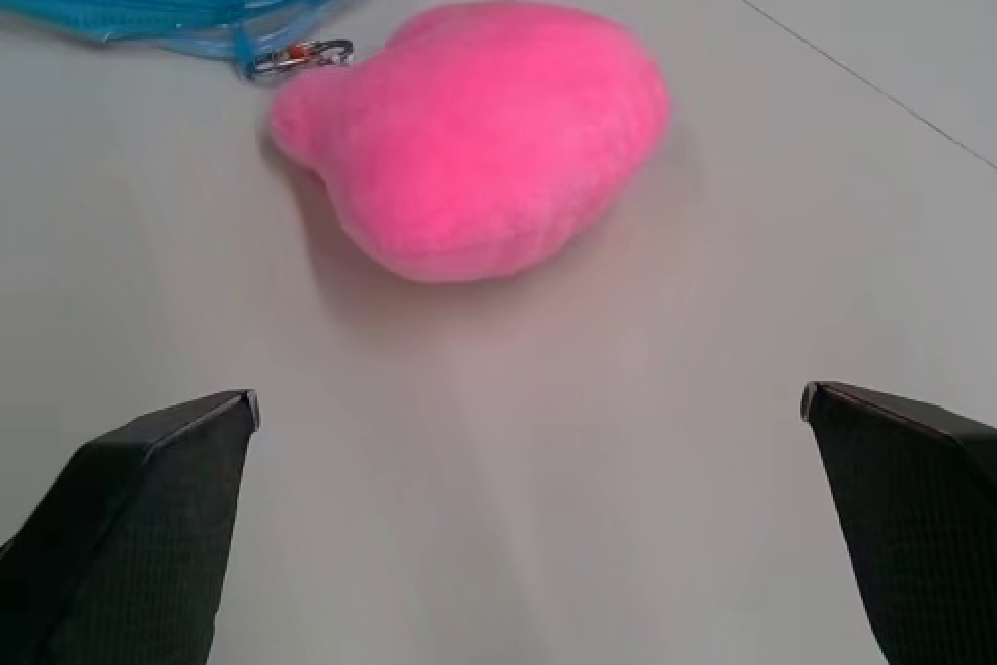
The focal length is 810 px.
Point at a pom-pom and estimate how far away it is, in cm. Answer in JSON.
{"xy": [477, 136], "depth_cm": 18.4}
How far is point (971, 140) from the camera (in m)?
0.314
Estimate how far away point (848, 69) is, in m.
0.324
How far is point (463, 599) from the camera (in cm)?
18.5
